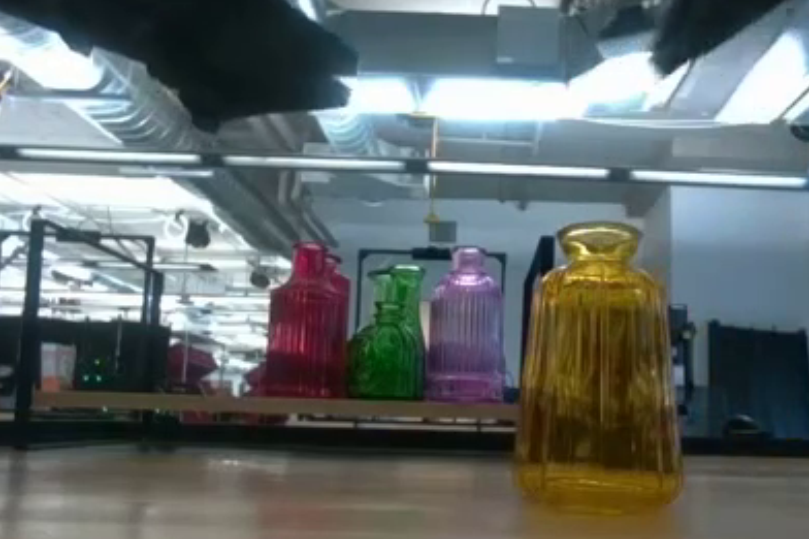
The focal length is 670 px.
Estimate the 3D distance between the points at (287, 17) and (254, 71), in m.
0.063
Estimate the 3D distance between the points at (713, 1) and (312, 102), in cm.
24.1
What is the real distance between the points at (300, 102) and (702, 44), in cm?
24.2
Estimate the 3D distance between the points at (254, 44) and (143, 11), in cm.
5.1
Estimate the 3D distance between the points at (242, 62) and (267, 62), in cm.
1.2
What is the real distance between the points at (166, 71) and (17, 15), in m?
0.069
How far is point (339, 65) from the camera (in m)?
0.349
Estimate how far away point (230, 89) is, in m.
0.385
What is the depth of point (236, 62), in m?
0.333
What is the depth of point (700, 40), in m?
0.237
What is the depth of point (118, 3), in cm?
32.4
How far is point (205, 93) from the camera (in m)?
0.395
